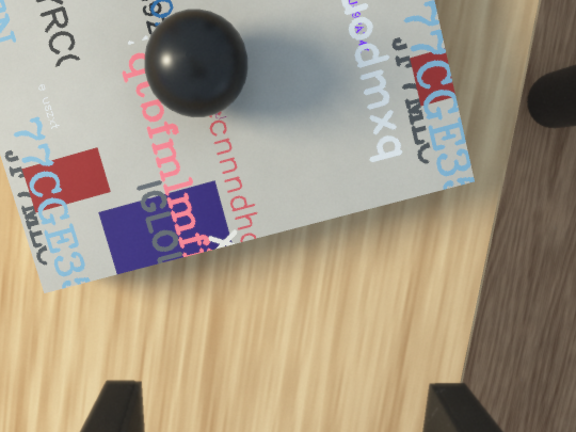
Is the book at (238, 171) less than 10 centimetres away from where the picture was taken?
No
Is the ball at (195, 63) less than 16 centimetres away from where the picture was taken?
No
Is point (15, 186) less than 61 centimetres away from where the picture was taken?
Yes
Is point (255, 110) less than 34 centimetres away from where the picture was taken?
Yes
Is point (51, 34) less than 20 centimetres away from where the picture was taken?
No
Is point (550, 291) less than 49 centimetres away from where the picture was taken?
No
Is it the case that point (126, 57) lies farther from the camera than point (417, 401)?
No
